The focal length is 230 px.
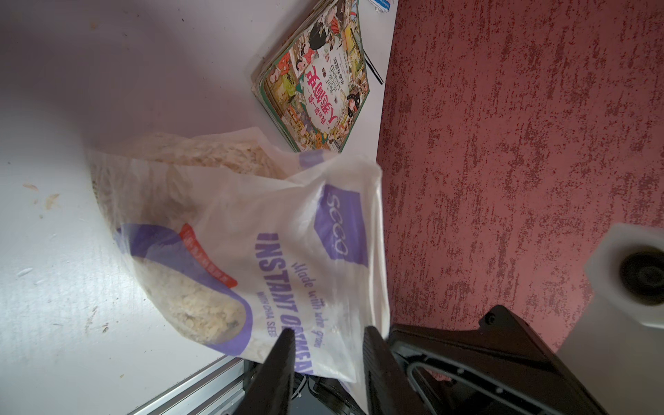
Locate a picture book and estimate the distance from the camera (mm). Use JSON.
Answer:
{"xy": [315, 78], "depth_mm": 324}

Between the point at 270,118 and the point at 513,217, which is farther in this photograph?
the point at 513,217

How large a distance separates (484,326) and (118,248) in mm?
272

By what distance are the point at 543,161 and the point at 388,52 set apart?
0.368m

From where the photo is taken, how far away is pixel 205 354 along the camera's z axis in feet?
0.853

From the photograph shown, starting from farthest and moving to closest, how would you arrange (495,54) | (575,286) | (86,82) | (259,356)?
(495,54)
(575,286)
(86,82)
(259,356)

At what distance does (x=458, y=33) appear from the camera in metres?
0.508

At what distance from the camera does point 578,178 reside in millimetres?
416

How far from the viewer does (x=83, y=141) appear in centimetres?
15.9

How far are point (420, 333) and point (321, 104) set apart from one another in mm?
316

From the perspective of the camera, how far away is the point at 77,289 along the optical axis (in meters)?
0.168

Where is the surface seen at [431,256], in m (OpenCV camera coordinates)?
(0.244, 0.112, 0.562)

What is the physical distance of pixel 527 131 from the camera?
452 millimetres

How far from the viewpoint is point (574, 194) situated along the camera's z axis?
42.0 cm

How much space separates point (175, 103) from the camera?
200mm

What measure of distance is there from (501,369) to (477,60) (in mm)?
579

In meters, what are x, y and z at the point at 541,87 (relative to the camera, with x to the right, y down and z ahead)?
(0.399, -0.210, 0.438)

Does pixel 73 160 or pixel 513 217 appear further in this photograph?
pixel 513 217
